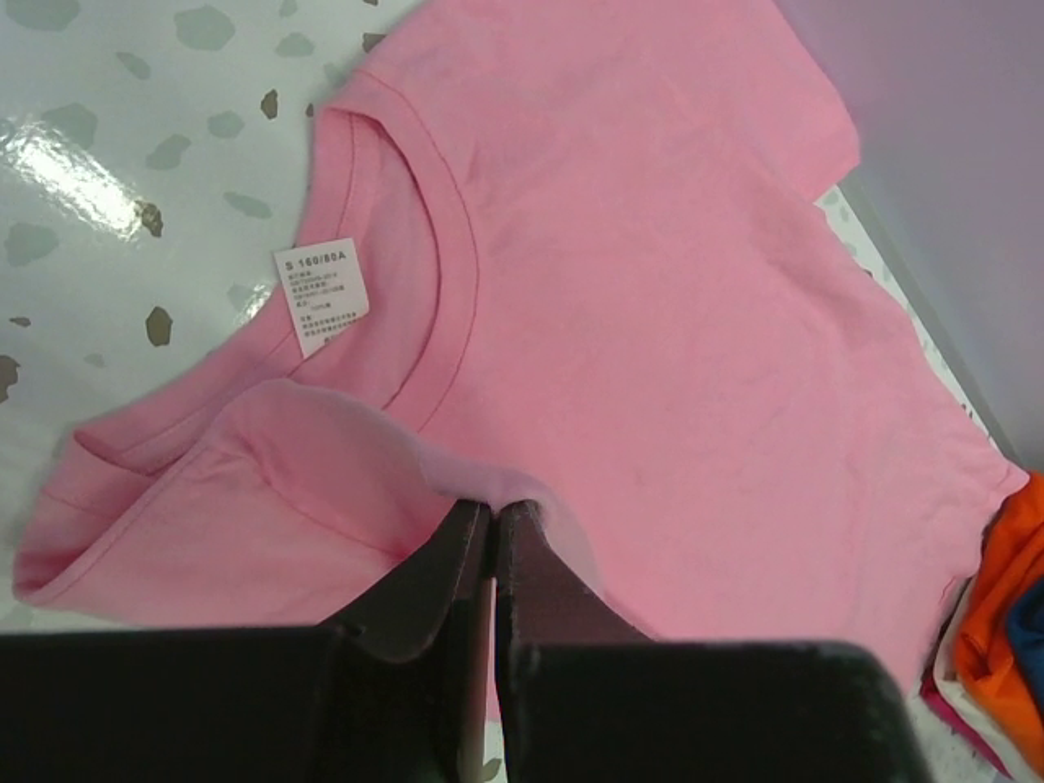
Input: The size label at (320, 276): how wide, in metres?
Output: 0.030 metres
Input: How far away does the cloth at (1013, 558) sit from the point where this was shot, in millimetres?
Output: 564 millimetres
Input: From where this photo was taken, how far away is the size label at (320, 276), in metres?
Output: 0.251 metres
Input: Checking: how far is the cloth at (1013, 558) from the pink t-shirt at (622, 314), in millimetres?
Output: 488 millimetres
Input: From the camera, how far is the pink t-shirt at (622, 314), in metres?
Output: 0.331 metres
